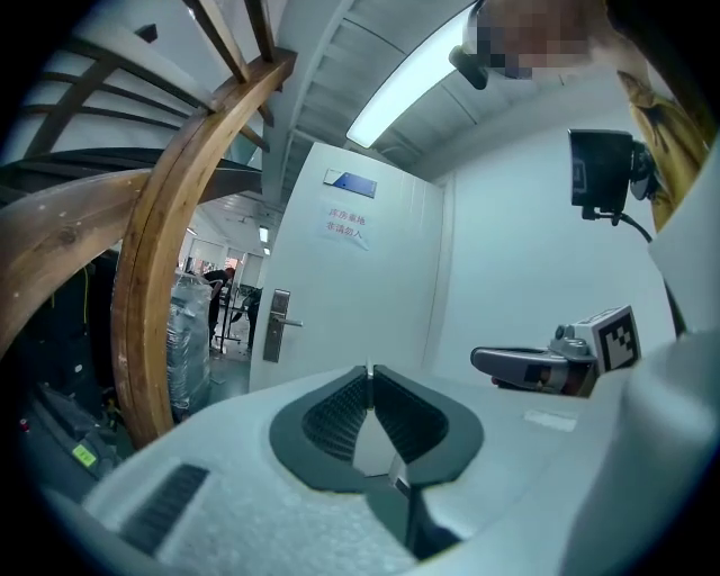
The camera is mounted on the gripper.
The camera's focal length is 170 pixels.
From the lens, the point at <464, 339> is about 73.7 cm away.
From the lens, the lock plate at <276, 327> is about 69.9 cm away.
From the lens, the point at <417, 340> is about 89.7 cm away.
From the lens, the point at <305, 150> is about 150.2 cm away.
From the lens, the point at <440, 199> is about 98.8 cm away.
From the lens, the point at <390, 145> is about 123.1 cm away.
